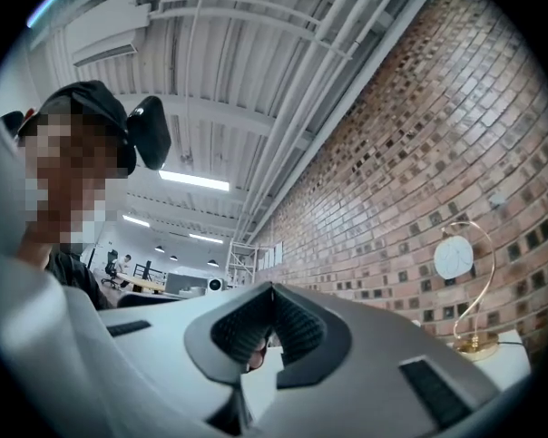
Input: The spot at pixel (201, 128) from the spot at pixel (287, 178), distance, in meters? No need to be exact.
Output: 1.70 meters
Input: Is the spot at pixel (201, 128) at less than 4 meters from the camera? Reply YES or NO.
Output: YES
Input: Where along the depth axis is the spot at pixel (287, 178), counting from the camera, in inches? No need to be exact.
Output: 99 inches
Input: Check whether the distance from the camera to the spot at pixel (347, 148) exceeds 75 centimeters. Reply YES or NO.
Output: YES
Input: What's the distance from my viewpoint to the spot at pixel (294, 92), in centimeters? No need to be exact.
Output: 101 centimeters
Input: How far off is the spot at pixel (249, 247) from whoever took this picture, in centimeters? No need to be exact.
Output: 311 centimeters
